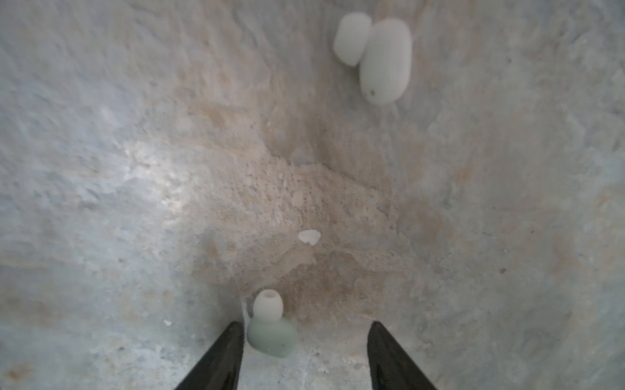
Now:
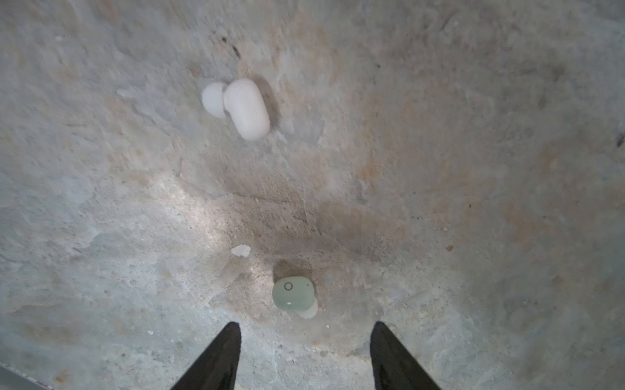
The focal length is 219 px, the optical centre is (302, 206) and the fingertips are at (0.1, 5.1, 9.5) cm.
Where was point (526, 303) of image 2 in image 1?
[540, 333]
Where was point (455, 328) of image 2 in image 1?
[480, 351]
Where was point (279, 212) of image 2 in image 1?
[365, 199]
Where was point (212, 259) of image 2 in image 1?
[273, 241]
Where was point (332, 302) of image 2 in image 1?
[384, 310]
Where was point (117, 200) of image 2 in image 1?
[173, 136]
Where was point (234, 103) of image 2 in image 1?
[385, 47]
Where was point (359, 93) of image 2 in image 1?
[483, 84]
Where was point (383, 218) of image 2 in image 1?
[459, 228]
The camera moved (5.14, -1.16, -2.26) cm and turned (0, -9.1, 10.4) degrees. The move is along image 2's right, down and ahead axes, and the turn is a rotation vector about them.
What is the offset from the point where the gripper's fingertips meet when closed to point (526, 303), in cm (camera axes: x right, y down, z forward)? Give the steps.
Match in image 1: (540, 333)
Lens distortion: small
Corrected for the turn = (540, 333) rotated by (0, 9.1, -10.4) degrees = (659, 304)
Disparity in x = 659 - 526 = 133 px
Pixels from centre = 659 - 302 = 357 px
Depth = (focal length * move right - pixels from centre * move ahead) / disparity = (219 * 5.14 - 357 * (-2.26)) / 133 = (1125.66 - (-806.82)) / 133 = 1932.48 / 133 = 14.5 cm
Right of the camera ~ 14.9 cm
Down from the camera ~ 6.0 cm
Offset = (right, down, depth) - fingertips = (14.9, 6.0, 14.5) - (0.1, 5.1, 9.5) = (14.8, 0.9, 5.0) cm
Between the fingers? no
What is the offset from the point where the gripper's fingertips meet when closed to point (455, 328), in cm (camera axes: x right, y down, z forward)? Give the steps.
Match in image 1: (480, 351)
Lens distortion: small
Corrected for the turn = (480, 351) rotated by (0, 9.1, -10.4) degrees = (577, 332)
Disparity in x = 577 - 455 = 122 px
Pixels from centre = 577 - 302 = 275 px
Depth = (focal length * move right - pixels from centre * move ahead) / disparity = (219 * 5.14 - 275 * (-2.26)) / 122 = (1125.66 - (-621.5)) / 122 = 1747.16 / 122 = 14.3 cm
Right of the camera ~ 10.0 cm
Down from the camera ~ 7.4 cm
Offset = (right, down, depth) - fingertips = (10.0, 7.4, 14.3) - (0.1, 5.1, 9.5) = (9.9, 2.3, 4.8) cm
Between the fingers? no
